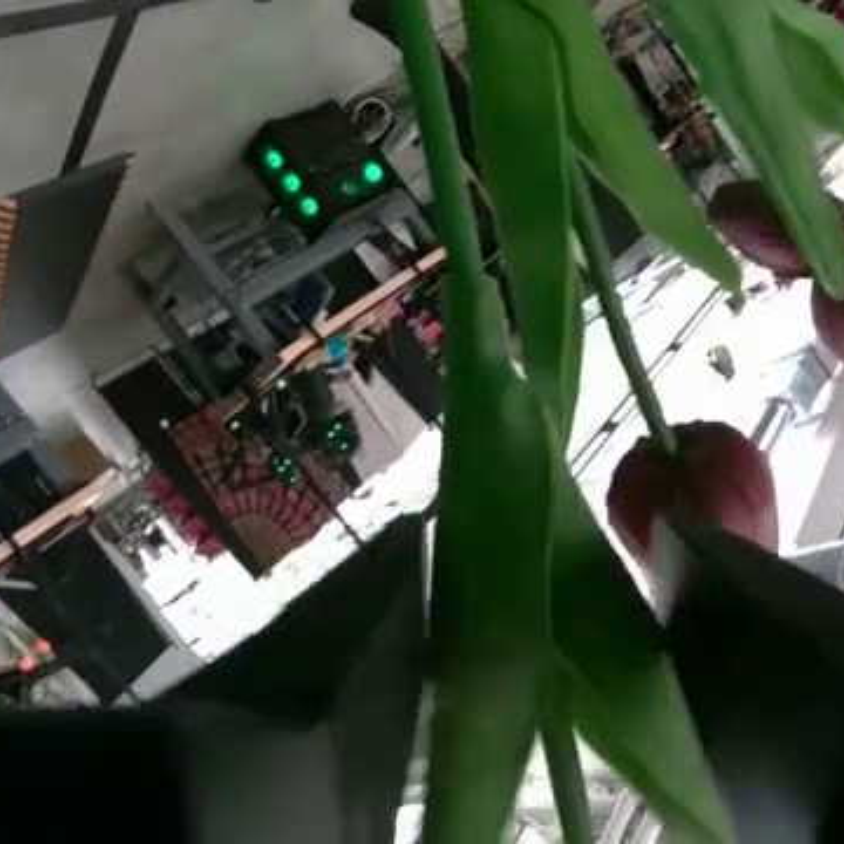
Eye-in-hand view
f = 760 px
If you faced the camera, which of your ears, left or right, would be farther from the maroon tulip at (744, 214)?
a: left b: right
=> b: right
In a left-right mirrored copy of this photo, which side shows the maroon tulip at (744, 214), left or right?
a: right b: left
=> b: left
